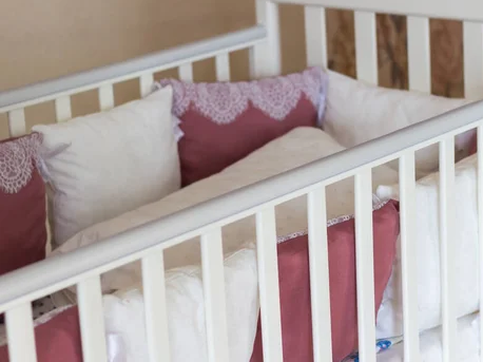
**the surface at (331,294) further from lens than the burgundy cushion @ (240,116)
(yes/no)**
No

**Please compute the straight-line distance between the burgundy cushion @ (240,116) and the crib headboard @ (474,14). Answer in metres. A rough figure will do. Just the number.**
0.45

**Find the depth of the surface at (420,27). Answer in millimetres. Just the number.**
2565

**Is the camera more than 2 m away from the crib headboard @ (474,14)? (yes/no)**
Yes

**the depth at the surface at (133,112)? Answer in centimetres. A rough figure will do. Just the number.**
251

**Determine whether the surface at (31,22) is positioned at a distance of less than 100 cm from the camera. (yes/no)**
No

